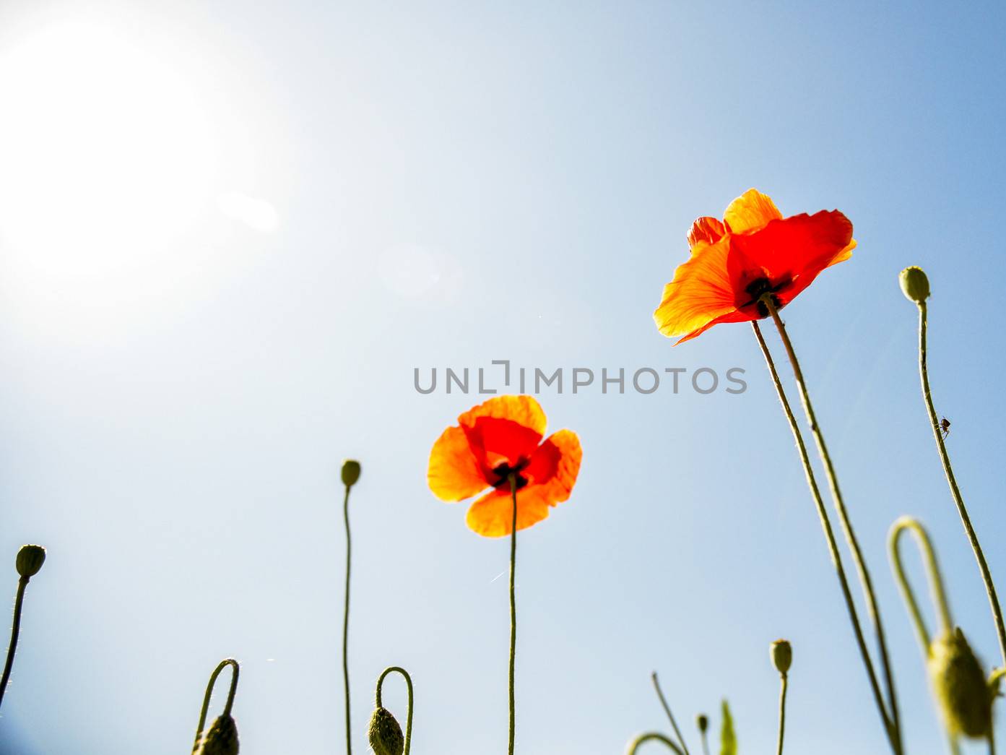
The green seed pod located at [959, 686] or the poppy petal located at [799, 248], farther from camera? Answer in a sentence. I think the poppy petal.
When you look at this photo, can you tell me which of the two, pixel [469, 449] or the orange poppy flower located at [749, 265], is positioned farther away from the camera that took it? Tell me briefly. Pixel [469, 449], I'd say.
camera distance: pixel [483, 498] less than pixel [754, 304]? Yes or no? No.
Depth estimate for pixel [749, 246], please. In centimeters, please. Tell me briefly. Roughly 31.6 cm from the viewpoint.
